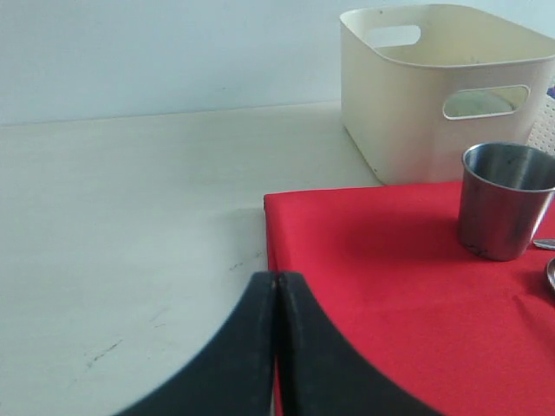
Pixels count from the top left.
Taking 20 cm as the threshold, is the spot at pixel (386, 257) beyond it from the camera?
Yes.
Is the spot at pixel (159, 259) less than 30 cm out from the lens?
No.
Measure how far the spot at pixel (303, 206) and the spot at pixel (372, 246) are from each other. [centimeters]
8.5 cm.
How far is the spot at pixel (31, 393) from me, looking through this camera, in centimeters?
29.7 cm.
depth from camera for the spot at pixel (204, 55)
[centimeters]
64.2 cm.
